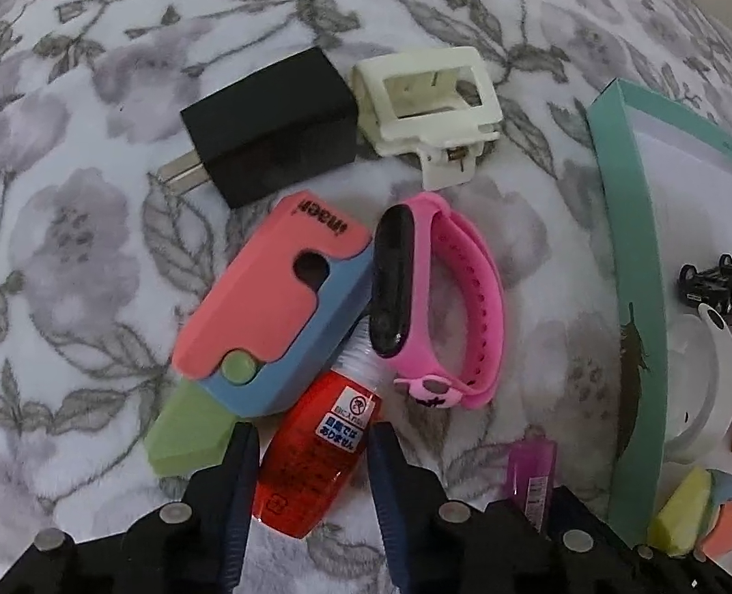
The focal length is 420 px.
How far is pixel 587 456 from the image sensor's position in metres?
0.145

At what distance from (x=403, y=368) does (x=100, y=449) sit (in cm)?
11.2

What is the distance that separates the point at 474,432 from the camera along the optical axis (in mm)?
142

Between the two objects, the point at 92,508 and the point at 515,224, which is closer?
the point at 92,508

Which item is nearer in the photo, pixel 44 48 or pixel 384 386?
pixel 384 386

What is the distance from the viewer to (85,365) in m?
0.129

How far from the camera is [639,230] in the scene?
143 mm

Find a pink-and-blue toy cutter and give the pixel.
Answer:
(270, 308)

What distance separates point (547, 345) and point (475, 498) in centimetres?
6.3

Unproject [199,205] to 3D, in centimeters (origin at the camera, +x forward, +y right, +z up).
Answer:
(14.7, -6.2, 3.5)

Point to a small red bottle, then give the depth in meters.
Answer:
(316, 459), 0.116 meters

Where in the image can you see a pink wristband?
[438, 303]

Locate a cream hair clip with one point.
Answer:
(430, 107)

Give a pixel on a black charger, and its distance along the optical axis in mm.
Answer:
(273,131), 116 mm

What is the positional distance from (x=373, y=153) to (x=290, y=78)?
1.95 inches

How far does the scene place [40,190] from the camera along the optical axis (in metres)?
0.140

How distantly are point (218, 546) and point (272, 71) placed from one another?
0.433ft

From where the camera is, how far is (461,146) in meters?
0.144

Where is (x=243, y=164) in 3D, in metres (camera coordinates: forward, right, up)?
(0.122, -0.037, 0.042)

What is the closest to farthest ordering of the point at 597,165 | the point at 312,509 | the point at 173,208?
the point at 312,509
the point at 173,208
the point at 597,165

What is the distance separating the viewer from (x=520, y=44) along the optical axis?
0.606ft

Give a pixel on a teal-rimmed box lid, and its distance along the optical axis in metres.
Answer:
[636,243], 0.145 metres

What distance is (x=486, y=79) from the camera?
14.2cm
